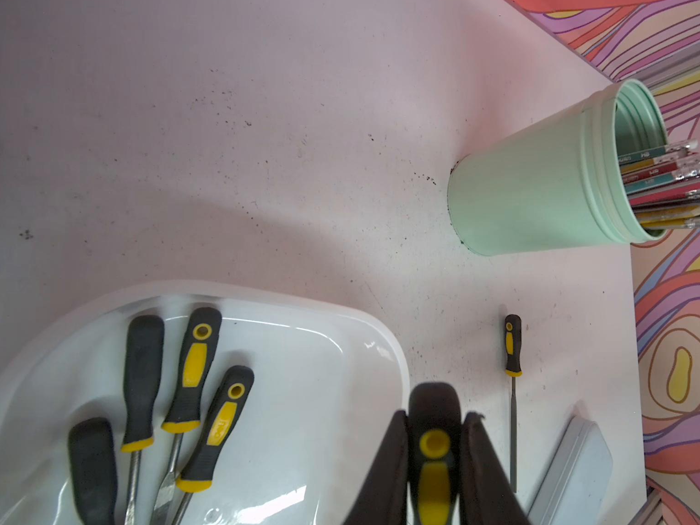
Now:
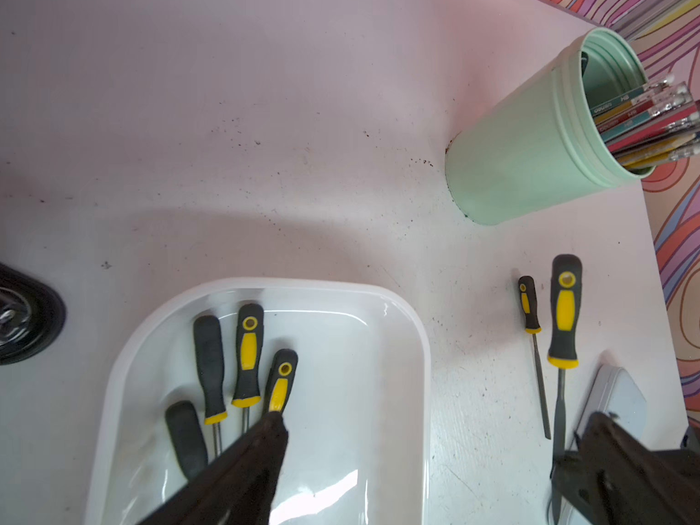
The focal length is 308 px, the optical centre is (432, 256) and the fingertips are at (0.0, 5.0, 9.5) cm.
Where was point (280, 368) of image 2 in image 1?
[230, 389]
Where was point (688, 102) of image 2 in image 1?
out of view
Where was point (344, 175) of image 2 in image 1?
[341, 177]
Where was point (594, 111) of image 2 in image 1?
[618, 163]
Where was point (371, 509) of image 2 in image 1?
out of view
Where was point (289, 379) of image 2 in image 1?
[238, 404]
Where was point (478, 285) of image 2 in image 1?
[464, 317]
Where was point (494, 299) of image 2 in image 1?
[479, 334]
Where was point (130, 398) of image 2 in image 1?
[21, 412]
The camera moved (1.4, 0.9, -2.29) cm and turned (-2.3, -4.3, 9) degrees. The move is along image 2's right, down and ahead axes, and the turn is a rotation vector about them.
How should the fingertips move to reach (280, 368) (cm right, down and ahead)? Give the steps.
Match in image 1: (230, 389)
Lens distortion: small
With the camera's turn undone = (230, 389) rotated by (2.3, 4.3, -9) degrees = (285, 396)
Disparity in y = 396 − 368 = 28 px
Pixels from centre = 396 − 256 = 140 px
Depth = (focal length × move down − pixels from centre × move ahead) ÷ disparity = (308 × 0.9 − 140 × (-2.29)) ÷ 28 = (277.2 − (-320.6)) ÷ 28 = 597.8 ÷ 28 = 21.3 cm
Right of the camera ≈ -10.7 cm
Down from the camera ≈ 7.3 cm
Offset = (right, down, depth) − fingertips = (-10.7, 7.3, 21.3) − (0.0, 5.0, 9.5) = (-10.7, 2.3, 11.8) cm
Would closing now pinch that exact spot? no
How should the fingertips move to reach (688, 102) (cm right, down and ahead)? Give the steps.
Match in image 1: out of view, so can't triangulate
Depth by eye ≈ 19.7 cm
Right of the camera ≈ 16.4 cm
Down from the camera ≈ -9.3 cm
Offset = (right, down, depth) − fingertips = (16.4, -9.3, 19.7) − (0.0, 5.0, 9.5) = (16.4, -14.3, 10.2) cm
Would closing now pinch that exact spot? no
